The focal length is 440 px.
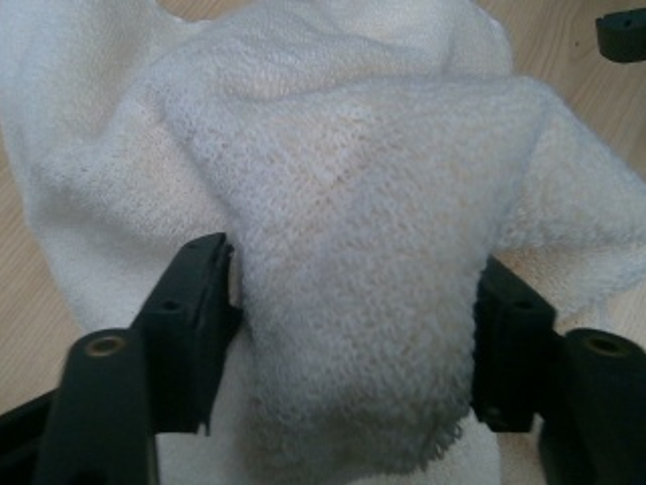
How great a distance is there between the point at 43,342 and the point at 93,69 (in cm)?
13.2

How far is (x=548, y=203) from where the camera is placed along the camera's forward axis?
0.095 meters

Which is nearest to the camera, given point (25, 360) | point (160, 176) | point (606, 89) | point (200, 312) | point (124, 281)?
point (200, 312)

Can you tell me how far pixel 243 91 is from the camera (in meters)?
0.098

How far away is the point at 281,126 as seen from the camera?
0.088 metres

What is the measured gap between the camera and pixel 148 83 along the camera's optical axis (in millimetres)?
106

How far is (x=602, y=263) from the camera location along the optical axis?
0.345 ft

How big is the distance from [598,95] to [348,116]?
0.215 metres

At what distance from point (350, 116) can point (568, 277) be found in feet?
0.214

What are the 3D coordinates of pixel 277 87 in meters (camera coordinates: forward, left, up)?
(0.100, 0.011, 0.035)

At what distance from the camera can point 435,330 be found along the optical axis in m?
0.078

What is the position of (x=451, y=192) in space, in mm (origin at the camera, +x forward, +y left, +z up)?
(82, -23, 9)

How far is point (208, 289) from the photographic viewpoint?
3.11 inches

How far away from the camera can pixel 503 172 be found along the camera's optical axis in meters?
0.085

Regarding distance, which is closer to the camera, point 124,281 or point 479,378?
point 479,378

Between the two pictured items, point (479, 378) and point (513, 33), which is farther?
point (513, 33)

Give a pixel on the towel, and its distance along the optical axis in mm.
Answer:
(340, 182), 84 mm

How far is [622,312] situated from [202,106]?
219mm
